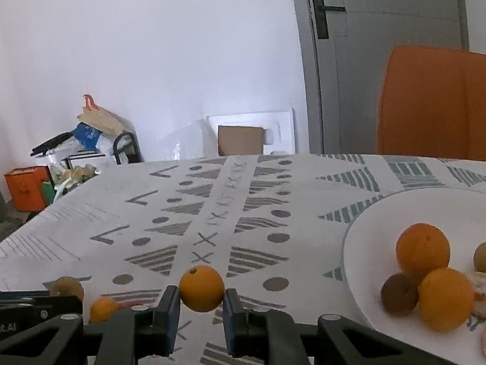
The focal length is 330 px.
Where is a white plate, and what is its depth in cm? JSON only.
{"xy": [471, 218], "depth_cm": 20.6}
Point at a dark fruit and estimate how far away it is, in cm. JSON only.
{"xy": [398, 293], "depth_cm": 16.8}
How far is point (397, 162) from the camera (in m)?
0.375
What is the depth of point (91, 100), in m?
1.837
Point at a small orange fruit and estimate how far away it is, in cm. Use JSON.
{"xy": [202, 287], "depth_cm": 13.1}
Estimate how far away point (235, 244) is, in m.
0.276
